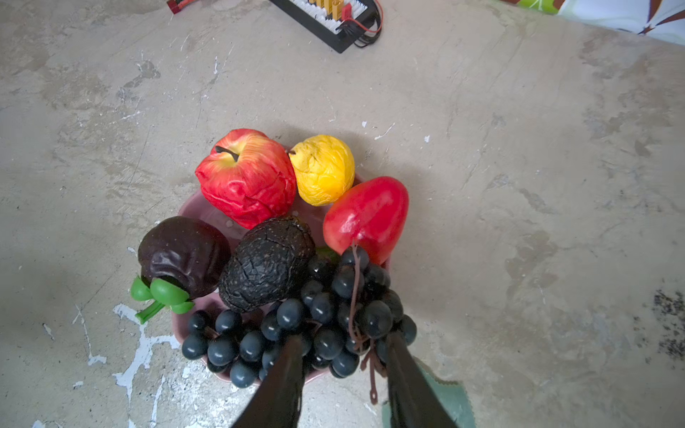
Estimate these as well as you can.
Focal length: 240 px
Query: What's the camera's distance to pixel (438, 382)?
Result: It's about 20.2 cm away.
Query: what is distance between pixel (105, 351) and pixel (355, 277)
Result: About 24.0 cm, straight-line.
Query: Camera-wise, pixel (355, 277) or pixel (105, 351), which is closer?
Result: Pretty sure it's pixel (355, 277).
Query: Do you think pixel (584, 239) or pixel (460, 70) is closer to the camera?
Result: Pixel (584, 239), it seems.
